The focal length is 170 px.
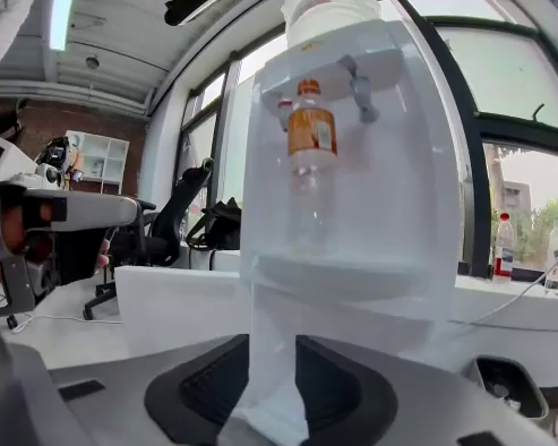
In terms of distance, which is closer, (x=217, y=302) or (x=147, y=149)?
(x=217, y=302)

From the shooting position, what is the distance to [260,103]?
27.6 centimetres

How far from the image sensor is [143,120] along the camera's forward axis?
2.291 metres

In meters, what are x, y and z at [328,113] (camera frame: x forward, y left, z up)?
(0.178, -0.057, 0.126)

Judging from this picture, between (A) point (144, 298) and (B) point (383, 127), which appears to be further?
(A) point (144, 298)

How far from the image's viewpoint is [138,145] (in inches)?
89.61

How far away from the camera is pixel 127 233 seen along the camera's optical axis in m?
0.683

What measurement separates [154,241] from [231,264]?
1.536ft

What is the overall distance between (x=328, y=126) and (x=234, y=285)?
0.889ft

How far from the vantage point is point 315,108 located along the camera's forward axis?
0.176 m

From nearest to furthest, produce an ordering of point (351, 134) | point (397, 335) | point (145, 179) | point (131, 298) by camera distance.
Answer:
1. point (397, 335)
2. point (351, 134)
3. point (131, 298)
4. point (145, 179)

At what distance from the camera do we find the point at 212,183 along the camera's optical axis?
135.2 centimetres

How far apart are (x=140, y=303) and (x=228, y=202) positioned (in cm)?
91.8

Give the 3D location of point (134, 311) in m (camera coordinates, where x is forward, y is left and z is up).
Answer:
(0.261, 0.308, -0.179)

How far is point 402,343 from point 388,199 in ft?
0.547

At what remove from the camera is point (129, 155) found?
216.5 cm

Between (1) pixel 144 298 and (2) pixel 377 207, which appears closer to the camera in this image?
(2) pixel 377 207

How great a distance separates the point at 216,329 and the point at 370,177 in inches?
14.00

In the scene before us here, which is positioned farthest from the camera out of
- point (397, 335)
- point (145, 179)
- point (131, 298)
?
point (145, 179)

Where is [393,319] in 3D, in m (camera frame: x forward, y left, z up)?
(0.153, -0.131, -0.105)

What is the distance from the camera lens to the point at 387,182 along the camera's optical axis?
0.166m

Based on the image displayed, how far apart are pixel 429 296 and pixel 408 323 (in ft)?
0.175

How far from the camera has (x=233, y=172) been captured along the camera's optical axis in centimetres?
136.0
